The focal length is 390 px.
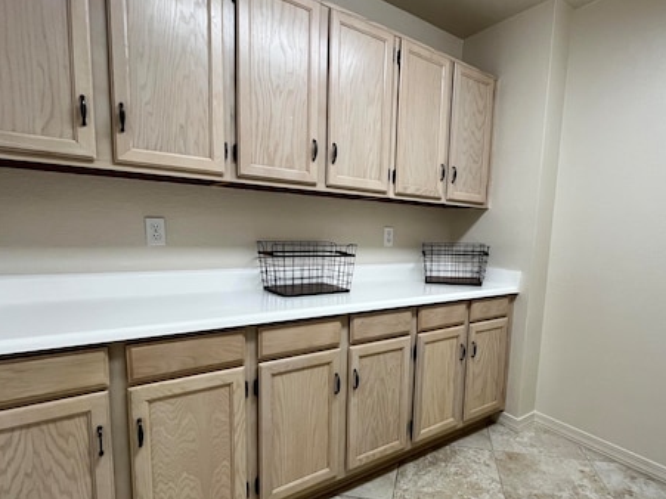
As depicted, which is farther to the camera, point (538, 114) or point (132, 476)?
point (538, 114)

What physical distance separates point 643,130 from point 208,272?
2.21 meters

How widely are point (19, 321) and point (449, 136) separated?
1.99 meters

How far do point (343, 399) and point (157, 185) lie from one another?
118 cm

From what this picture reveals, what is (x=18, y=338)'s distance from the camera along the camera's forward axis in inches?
42.2

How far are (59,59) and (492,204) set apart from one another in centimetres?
207

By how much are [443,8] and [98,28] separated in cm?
177

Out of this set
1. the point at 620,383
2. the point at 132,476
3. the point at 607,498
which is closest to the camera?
the point at 132,476

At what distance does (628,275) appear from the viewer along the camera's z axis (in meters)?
1.80

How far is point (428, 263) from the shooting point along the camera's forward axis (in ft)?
8.26

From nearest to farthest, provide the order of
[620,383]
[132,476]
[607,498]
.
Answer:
1. [132,476]
2. [607,498]
3. [620,383]

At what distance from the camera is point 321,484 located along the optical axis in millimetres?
1589

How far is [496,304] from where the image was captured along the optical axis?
2086mm

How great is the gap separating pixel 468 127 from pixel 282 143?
1162mm

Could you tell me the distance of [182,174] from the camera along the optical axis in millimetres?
1518

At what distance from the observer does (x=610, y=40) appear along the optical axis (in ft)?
6.36

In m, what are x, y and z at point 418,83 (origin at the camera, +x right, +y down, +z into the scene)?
(0.46, -0.85, 2.02)

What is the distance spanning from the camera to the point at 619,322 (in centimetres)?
183

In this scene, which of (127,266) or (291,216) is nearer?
(127,266)

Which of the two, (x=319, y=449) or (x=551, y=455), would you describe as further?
(x=551, y=455)

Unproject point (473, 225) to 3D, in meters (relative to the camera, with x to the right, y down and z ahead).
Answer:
(0.94, -0.15, 2.45)

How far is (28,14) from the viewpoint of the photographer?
128 centimetres

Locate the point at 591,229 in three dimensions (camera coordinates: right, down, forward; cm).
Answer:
(145, -11, 198)
